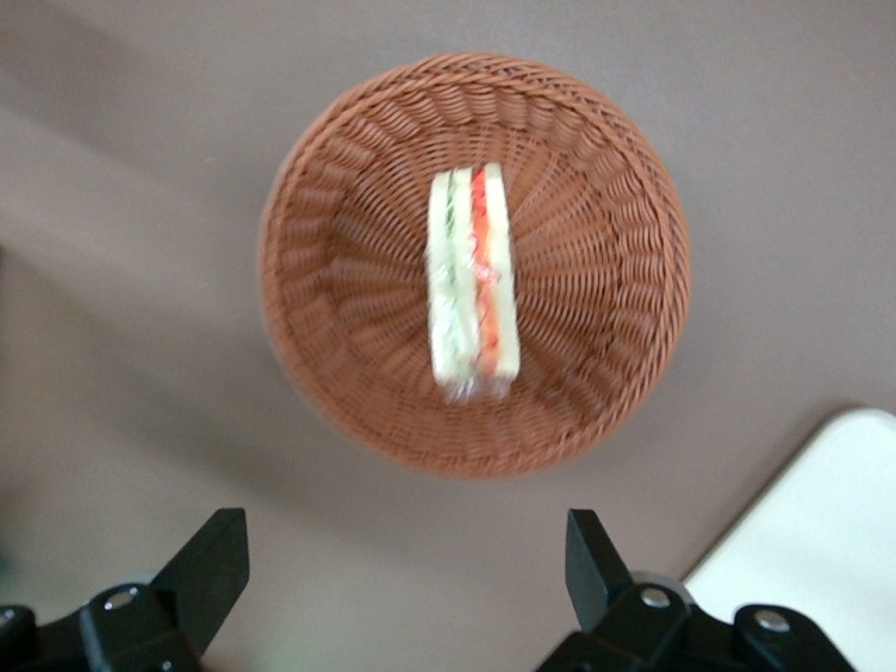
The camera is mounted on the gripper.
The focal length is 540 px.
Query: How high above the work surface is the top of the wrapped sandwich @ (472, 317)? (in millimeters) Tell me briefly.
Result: Its top is 125 mm up.
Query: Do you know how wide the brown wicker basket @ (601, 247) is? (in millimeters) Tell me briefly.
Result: Just about 287 mm.
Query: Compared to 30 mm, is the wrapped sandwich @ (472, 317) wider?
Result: yes
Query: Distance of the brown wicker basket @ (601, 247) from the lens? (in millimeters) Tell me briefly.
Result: Close to 395 mm.
